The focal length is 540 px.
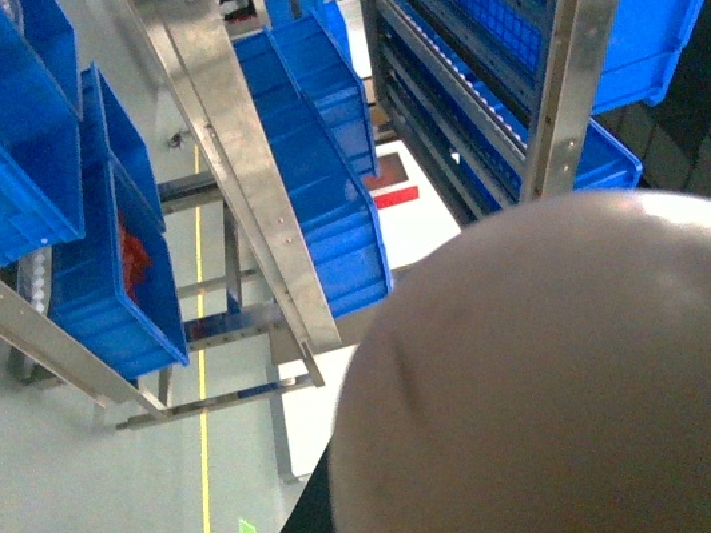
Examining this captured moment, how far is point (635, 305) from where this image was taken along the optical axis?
6.9 cm

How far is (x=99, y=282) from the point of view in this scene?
111.3 centimetres

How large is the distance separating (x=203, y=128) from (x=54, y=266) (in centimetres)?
61.5

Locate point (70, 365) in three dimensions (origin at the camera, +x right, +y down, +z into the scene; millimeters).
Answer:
(-614, 214, 1140)

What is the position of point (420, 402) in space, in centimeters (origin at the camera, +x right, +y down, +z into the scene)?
(0.9, 1.9, 7.6)

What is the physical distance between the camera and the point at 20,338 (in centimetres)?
103.3

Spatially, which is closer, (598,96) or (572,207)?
(572,207)

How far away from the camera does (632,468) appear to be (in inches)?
2.41

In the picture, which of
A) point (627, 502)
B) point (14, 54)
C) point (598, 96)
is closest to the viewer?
point (627, 502)

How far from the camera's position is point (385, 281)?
1.209 meters

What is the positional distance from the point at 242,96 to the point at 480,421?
2.498ft

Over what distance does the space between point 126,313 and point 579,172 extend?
38.58 inches

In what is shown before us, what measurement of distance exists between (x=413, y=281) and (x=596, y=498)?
41mm

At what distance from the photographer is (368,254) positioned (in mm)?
1135

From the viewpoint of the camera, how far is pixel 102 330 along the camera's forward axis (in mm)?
1151

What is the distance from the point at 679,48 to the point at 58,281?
49.33 inches

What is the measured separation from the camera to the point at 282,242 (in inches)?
39.12

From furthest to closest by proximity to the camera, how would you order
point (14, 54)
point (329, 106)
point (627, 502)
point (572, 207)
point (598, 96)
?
1. point (329, 106)
2. point (14, 54)
3. point (598, 96)
4. point (572, 207)
5. point (627, 502)

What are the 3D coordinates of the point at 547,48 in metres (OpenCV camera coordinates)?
(0.284, -0.323, 0.810)

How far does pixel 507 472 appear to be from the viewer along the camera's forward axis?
0.066 meters

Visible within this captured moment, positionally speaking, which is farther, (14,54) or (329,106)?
(329,106)

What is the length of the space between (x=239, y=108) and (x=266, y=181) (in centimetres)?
13.8

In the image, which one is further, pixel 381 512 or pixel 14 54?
pixel 14 54
